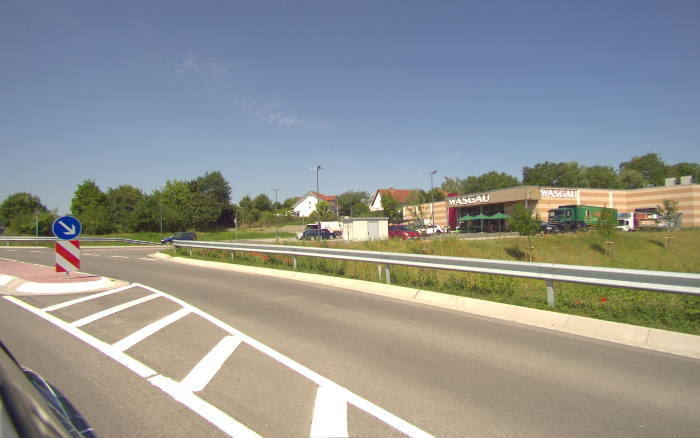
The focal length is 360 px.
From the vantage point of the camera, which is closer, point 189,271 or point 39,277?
point 39,277

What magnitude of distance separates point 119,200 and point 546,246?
79446mm

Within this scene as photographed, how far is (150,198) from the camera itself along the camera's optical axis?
70.4 metres

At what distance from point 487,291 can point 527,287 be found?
317 centimetres

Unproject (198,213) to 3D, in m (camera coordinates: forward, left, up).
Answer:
(74.01, 29.75, 0.78)

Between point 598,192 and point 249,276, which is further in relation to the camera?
point 598,192

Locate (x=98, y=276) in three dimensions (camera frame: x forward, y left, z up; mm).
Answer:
(11193, 7563, -1755)

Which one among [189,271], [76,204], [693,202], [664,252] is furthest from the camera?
[76,204]

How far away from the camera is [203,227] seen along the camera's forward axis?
76.6 m

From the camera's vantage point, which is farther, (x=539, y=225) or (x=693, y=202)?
(x=693, y=202)

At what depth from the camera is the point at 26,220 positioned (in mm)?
59355

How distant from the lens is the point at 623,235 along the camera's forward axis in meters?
38.6

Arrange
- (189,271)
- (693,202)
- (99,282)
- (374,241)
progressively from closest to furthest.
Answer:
(99,282) < (189,271) < (374,241) < (693,202)

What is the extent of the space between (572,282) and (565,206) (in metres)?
47.2

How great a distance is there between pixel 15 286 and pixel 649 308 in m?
25.2

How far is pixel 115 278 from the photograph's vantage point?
35.2 feet

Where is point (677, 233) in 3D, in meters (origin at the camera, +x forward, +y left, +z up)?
(44.09, -40.35, -1.79)

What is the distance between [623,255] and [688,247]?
1244 cm

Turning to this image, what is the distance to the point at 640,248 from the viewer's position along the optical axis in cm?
3610

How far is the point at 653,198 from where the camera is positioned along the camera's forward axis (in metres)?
58.1

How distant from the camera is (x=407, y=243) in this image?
1088 inches

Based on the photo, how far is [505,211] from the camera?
5890 centimetres

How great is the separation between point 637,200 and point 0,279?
76725 millimetres
